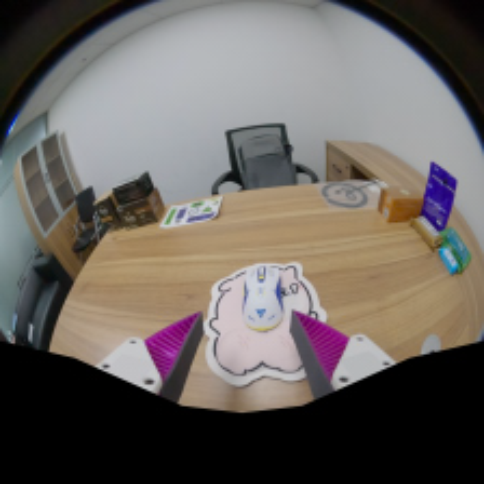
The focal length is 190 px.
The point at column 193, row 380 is 0 millimeters above the table.
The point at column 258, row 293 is 40 millimeters above the table.
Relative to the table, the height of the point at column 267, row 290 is 40 millimeters.
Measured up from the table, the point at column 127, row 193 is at 131 millimeters.
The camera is 286 millimeters above the table.
